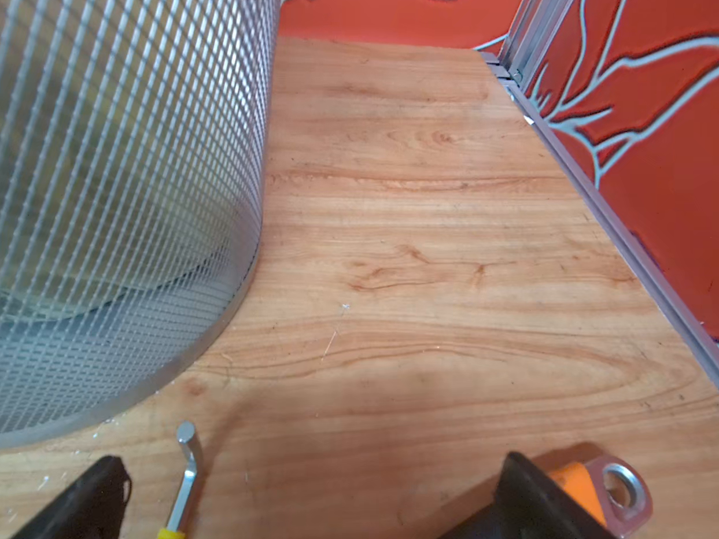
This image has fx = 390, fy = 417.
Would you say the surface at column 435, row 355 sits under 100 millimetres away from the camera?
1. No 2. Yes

1.

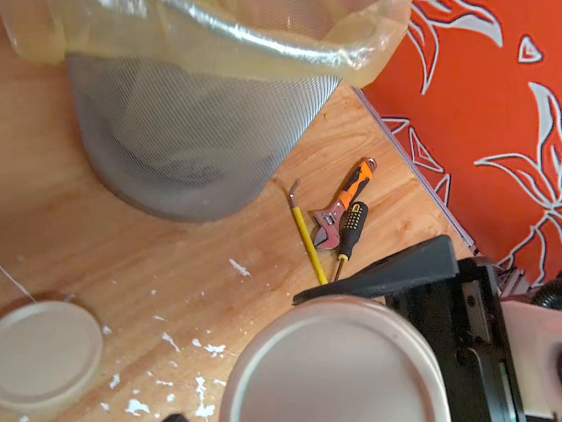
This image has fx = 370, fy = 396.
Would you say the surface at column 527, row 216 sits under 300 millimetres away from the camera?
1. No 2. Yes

1.

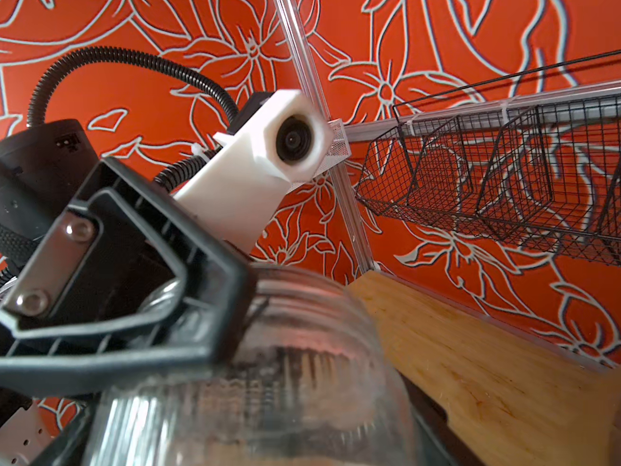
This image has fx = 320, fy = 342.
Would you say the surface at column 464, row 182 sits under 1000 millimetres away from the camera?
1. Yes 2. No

1.

